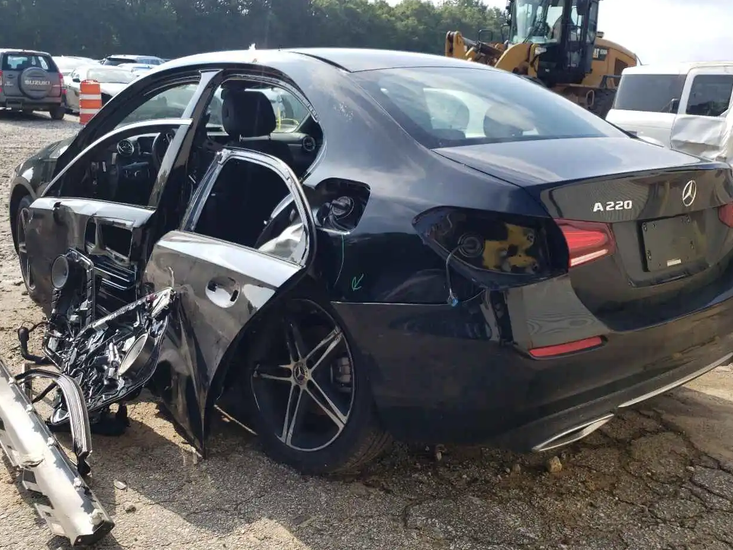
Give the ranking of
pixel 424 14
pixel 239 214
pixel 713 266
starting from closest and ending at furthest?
pixel 713 266
pixel 239 214
pixel 424 14

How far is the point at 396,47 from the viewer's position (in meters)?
66.4

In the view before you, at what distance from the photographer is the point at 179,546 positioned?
104 inches

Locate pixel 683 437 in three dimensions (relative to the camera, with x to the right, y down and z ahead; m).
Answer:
(1.40, 0.72, 3.38)

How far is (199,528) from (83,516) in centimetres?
39

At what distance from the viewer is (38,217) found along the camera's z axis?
174 inches

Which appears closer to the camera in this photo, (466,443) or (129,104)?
(466,443)

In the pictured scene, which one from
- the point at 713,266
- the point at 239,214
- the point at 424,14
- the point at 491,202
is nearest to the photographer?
the point at 491,202

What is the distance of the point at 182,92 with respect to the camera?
13.3 feet

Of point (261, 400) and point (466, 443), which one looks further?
point (261, 400)

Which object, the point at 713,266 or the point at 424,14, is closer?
the point at 713,266

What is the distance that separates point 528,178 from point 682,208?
68 cm

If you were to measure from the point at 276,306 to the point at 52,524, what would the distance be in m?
1.07

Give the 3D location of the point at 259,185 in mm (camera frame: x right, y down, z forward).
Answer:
(-487, -407, 3518)

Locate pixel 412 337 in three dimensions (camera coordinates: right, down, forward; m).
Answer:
(0.15, 0.20, 2.50)

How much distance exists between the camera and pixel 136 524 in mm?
2769

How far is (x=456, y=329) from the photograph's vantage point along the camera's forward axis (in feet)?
7.94

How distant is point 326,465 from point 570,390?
39.2 inches

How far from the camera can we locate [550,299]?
242cm

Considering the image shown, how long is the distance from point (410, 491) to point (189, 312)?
113 centimetres

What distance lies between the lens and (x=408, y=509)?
2.83m

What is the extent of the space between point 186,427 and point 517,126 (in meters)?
1.81

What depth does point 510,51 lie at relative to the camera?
15.2 meters
